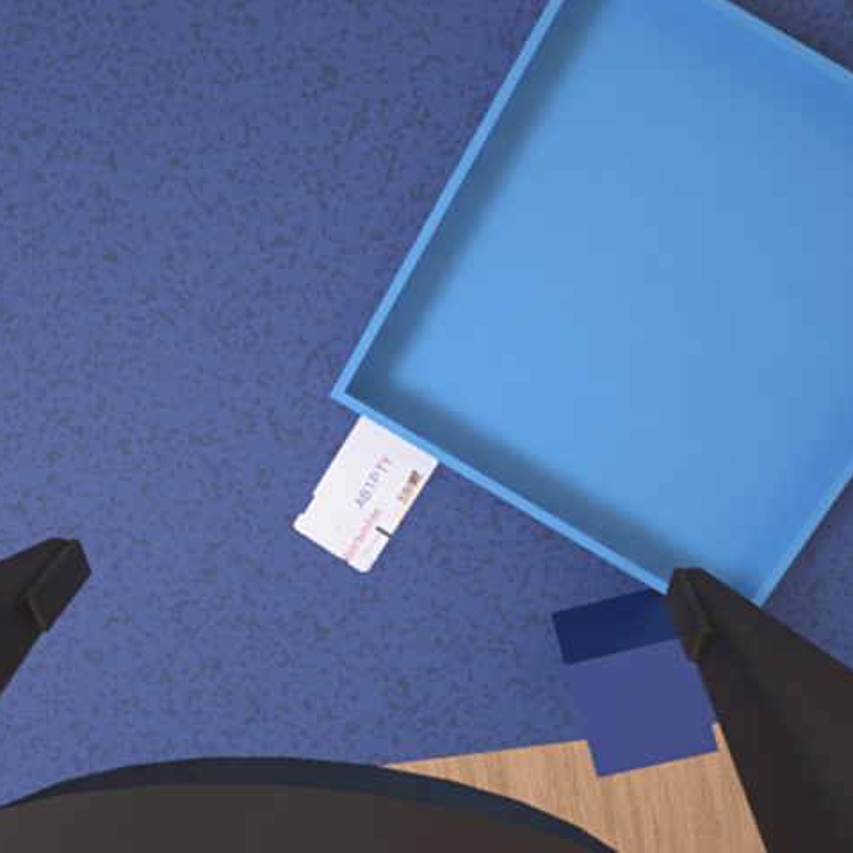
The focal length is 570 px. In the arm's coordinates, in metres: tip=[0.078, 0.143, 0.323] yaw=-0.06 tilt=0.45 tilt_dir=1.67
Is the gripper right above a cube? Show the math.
Cube: at (633, 684)
Spot straight below the gripper: (452, 432)
Error right in the image ≈ 0.100 m
Error up in the image ≈ -0.115 m
Image right, in the arm's axes = (cos(yaw), sin(yaw)) = (cos(-0.06), sin(-0.06)) = (0.998, -0.060)
Image up, in the arm's axes = (-sin(yaw), cos(yaw)) = (0.060, 0.998)
Move = error right * image right + error up * image up = 0.100 * (0.998, -0.060) + (-0.115) * (0.060, 0.998) = (0.093, -0.121) m
Goal = tip + move = (0.078, 0.143) + (0.093, -0.121) = (0.171, 0.022) m
Length of the move = sqrt(0.093^2 + (-0.121)^2) = 0.153 m
Lined up (within 0.02 m)? 0.153 >= 0.02, so no
